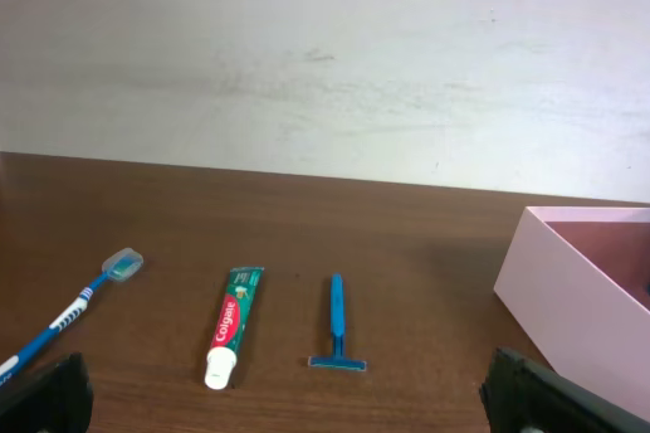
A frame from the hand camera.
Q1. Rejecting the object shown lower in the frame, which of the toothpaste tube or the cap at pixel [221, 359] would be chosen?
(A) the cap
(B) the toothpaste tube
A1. (B)

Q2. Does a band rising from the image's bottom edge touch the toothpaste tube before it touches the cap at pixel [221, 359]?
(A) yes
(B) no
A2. (B)

